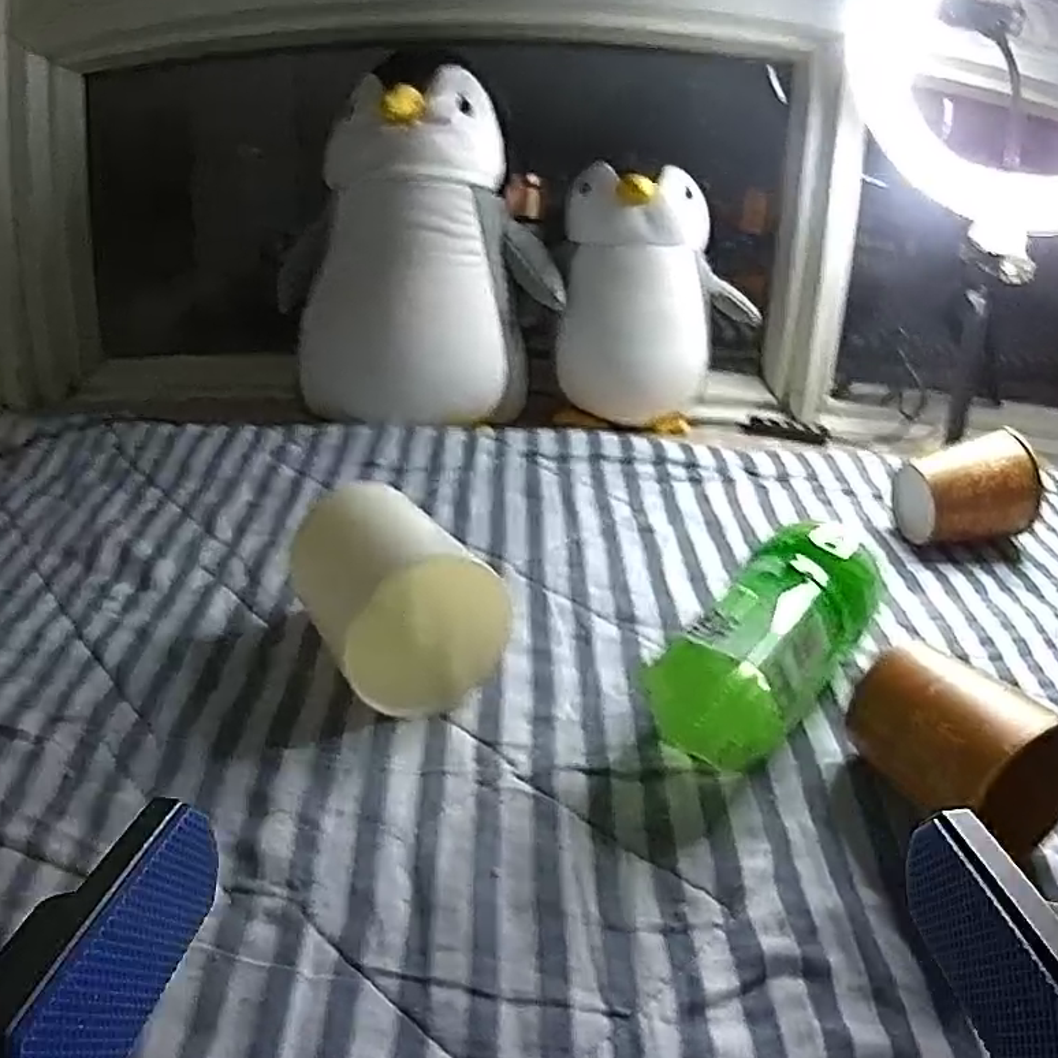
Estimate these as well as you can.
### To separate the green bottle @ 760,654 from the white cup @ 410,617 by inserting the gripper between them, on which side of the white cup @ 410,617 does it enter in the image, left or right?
Right.

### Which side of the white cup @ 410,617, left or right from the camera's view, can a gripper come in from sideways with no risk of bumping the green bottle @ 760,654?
Left.

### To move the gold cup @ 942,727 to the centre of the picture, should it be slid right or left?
Left.

